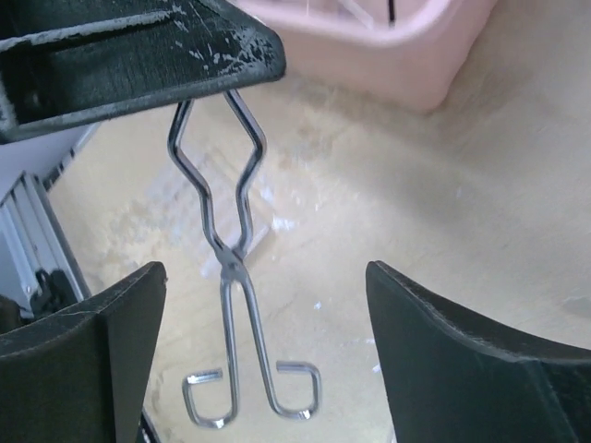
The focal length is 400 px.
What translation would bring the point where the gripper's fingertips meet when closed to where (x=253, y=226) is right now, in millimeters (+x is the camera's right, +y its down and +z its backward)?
(-32, -12, -257)

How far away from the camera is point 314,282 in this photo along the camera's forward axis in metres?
0.368

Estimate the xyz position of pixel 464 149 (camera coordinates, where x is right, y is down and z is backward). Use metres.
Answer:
(0.137, -0.059, -0.337)

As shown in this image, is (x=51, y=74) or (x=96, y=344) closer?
(x=96, y=344)

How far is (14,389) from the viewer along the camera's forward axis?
0.058 metres

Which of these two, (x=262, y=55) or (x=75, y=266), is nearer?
(x=262, y=55)

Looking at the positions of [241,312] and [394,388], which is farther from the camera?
[241,312]

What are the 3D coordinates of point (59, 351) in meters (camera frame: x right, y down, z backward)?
(-0.044, 0.024, -0.071)

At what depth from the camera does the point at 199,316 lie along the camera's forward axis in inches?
16.31

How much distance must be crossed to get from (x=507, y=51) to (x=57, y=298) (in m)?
0.559

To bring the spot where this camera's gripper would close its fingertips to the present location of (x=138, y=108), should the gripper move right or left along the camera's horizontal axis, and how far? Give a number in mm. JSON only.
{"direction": "left", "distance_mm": 35}

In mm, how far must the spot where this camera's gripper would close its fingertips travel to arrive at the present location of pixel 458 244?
223

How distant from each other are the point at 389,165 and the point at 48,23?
0.964ft

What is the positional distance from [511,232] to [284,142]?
0.721ft

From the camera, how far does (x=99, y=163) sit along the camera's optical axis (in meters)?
0.538

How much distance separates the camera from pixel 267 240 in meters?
0.397

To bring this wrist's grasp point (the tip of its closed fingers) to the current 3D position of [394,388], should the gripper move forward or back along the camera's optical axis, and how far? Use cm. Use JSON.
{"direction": "back", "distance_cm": 3.1}

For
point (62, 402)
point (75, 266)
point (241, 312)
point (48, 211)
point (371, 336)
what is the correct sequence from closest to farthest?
1. point (62, 402)
2. point (371, 336)
3. point (241, 312)
4. point (75, 266)
5. point (48, 211)

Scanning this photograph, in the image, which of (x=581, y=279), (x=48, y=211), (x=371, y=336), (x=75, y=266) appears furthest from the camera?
(x=48, y=211)

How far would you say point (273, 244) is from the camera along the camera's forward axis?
1.292 ft

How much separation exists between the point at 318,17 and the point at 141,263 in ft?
1.115

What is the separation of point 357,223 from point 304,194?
0.062 meters

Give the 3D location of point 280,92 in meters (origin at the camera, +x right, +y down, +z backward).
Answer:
(-0.017, -0.137, -0.428)

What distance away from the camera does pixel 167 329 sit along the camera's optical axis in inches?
16.86

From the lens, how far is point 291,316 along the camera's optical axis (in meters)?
0.370

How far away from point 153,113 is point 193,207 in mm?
155

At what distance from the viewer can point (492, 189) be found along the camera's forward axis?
0.321 meters
